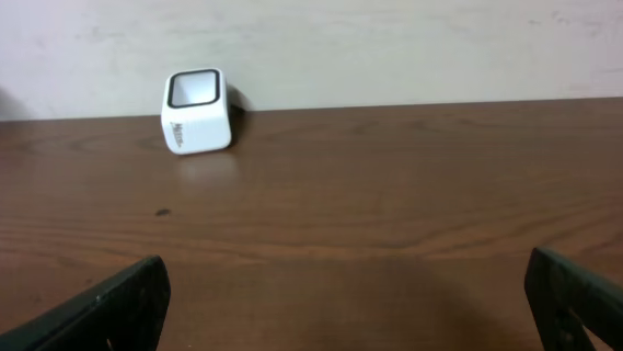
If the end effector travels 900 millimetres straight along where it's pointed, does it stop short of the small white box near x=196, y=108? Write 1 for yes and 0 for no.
0
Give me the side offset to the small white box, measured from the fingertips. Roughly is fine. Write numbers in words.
Left by one hundred ninety-five millimetres.
